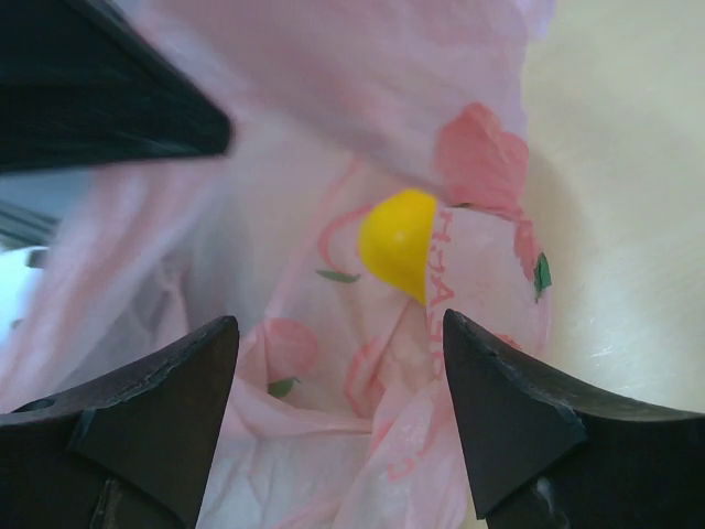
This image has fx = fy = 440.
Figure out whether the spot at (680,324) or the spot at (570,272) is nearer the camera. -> The spot at (680,324), by the look of it.
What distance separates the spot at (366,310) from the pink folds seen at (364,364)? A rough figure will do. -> My estimate is 0.04 meters.
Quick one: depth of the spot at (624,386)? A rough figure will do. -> Maybe 0.23 meters.
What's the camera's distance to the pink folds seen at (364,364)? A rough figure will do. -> Roughly 0.27 meters from the viewpoint.
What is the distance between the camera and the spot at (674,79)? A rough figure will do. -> 0.28 meters, roughly.
